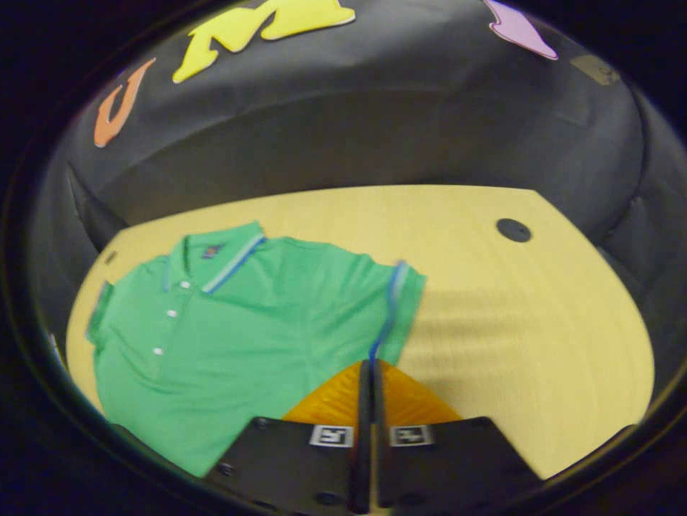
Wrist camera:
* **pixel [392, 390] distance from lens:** 96 millimeters.
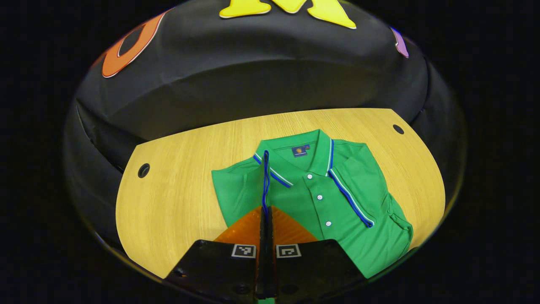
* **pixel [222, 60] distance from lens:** 224 millimeters.
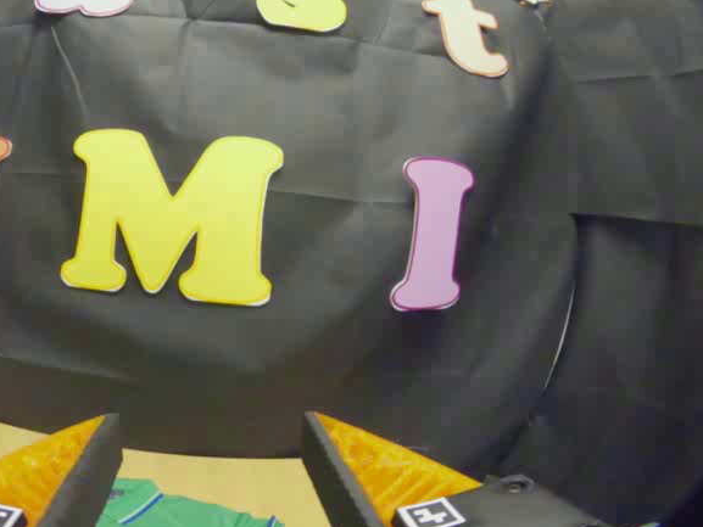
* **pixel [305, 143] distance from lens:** 657 millimeters.
